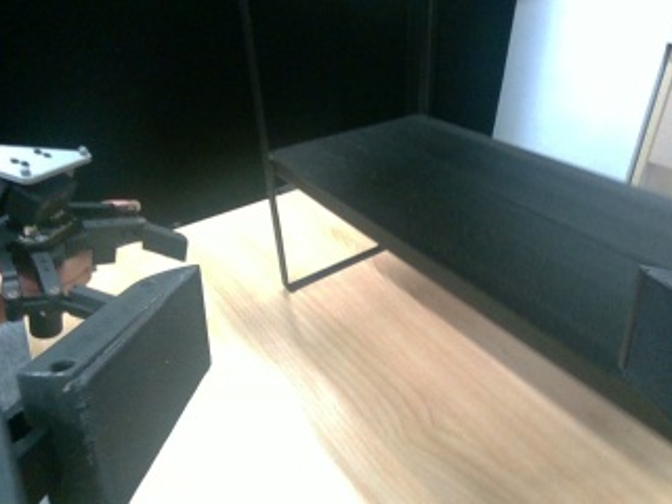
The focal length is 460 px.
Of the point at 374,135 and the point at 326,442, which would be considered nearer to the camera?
the point at 326,442

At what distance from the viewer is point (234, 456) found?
1.123 ft

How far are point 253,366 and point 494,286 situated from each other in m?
0.243

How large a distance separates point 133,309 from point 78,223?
1.346 feet

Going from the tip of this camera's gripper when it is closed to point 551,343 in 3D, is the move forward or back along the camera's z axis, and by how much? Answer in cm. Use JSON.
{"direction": "forward", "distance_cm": 11.0}

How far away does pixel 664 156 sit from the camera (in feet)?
4.047

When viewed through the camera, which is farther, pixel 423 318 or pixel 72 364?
pixel 423 318

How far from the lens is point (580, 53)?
1.358 m

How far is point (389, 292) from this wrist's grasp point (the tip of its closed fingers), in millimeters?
381

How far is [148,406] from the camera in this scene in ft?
0.245

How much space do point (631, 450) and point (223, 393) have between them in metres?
0.318

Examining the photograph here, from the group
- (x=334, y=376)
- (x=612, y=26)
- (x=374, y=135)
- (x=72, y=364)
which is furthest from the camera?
(x=612, y=26)

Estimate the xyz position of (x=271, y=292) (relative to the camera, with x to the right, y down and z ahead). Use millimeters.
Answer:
(-68, 44, 504)

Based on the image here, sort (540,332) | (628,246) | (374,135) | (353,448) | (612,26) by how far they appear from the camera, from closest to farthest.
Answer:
(540,332) → (628,246) → (353,448) → (374,135) → (612,26)

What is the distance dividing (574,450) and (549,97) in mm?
1460

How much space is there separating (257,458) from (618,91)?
4.809 feet

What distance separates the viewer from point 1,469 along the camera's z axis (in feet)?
0.165

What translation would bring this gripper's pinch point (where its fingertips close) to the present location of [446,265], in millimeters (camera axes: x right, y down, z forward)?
(50, 2, 165)

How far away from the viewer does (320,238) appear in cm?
59.2

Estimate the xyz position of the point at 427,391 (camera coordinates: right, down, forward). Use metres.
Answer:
(0.077, 0.116, 0.375)

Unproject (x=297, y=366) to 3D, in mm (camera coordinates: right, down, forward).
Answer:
(-33, 102, 411)

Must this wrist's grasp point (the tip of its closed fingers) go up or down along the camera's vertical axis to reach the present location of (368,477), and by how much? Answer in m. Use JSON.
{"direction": "down", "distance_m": 0.151}

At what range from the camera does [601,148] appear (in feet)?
4.565

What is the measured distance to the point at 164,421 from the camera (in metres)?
0.080

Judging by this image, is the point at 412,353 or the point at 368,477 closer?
the point at 368,477

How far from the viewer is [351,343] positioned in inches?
16.88

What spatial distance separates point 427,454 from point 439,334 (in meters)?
0.126
